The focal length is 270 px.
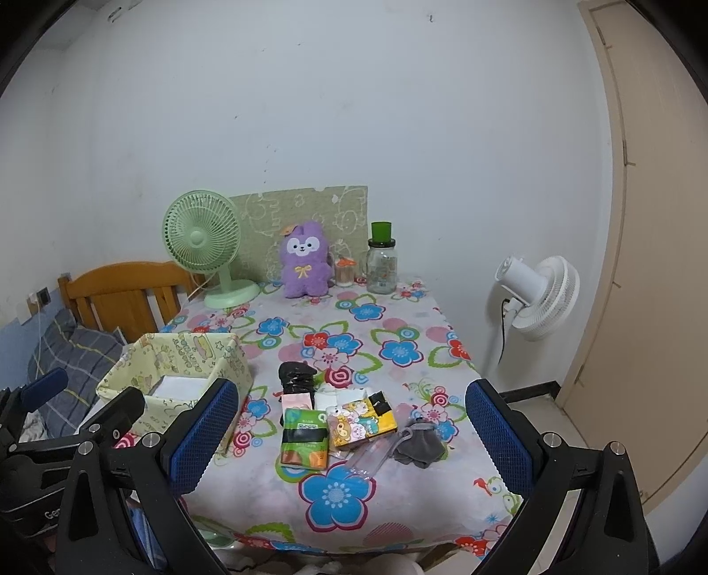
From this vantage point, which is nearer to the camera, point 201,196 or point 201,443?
point 201,443

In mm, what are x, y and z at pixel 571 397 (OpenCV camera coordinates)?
(1128, 485, 1004)

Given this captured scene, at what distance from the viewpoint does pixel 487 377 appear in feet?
3.546

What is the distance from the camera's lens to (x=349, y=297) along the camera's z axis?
722 mm

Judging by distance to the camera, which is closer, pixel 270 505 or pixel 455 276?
pixel 270 505

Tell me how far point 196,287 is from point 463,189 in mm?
928

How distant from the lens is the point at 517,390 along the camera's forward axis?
1141 mm

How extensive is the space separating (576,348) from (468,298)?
2.615 feet

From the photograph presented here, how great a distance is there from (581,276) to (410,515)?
1.192m

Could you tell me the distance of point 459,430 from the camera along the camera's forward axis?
0.318 meters

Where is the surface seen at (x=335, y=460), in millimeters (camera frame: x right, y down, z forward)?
(-20, 191, 292)

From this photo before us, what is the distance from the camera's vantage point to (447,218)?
2.589 ft

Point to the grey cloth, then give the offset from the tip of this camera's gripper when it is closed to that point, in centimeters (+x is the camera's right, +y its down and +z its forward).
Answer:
[420, 446], offset (7.7, 12.6, 14.4)

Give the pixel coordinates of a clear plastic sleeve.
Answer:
[374,456]

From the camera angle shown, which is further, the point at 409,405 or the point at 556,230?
the point at 556,230

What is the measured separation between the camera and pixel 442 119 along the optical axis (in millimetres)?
652

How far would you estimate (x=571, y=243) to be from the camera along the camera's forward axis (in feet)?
2.674

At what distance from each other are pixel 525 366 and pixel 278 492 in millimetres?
1221

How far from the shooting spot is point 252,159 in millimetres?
695
